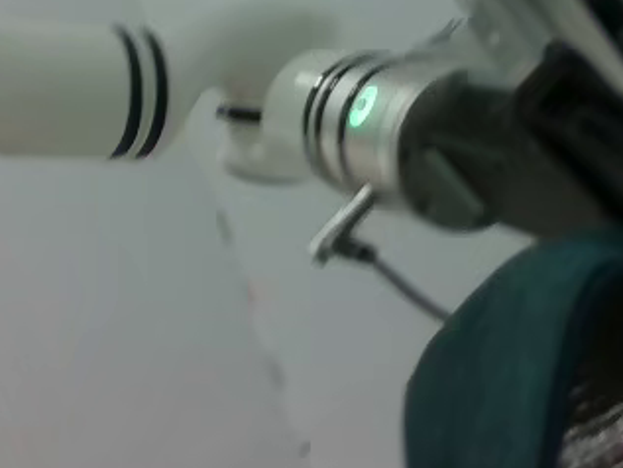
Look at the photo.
the point at (240,295) distance from viewpoint (feet): 5
the point at (156,307) distance from viewpoint (feet): 5
the point at (240,201) distance from viewpoint (feet): 5
the point at (138,411) distance from viewpoint (feet): 5
the point at (124,445) distance from viewpoint (feet): 5
point-to-point distance the point at (289,59)–the point at (138,411) (feet): 3
true distance the point at (240,295) to the point at (523,56) (feet): 3
direct distance the point at (240,201)–the point at (124,445) (feet): 1
